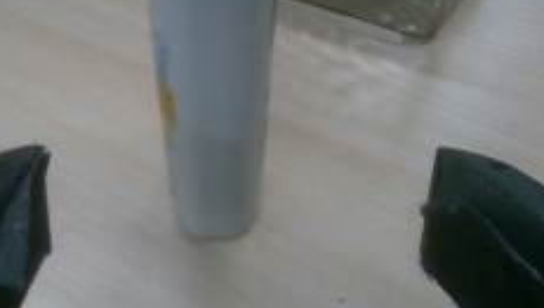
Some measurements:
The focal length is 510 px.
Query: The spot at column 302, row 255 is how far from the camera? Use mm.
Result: 190 mm
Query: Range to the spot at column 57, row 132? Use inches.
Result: 8.7 in
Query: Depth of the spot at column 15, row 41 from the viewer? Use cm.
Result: 26.8 cm
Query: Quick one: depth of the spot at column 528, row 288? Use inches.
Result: 3.1 in
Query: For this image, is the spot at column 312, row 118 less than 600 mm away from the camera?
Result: yep
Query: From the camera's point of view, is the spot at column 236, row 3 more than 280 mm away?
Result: nope
